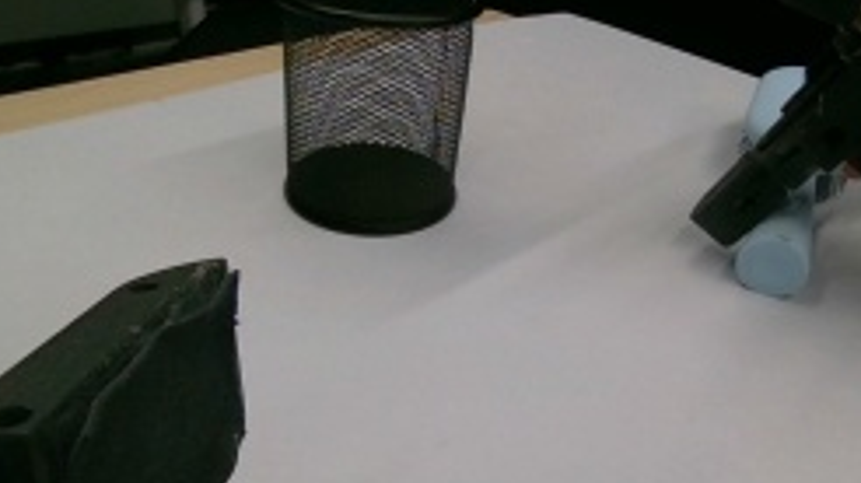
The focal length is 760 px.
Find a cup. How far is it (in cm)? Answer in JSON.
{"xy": [376, 19], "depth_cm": 28.7}
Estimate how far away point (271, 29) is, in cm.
118.5
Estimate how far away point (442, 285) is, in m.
0.322
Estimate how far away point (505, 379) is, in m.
0.279
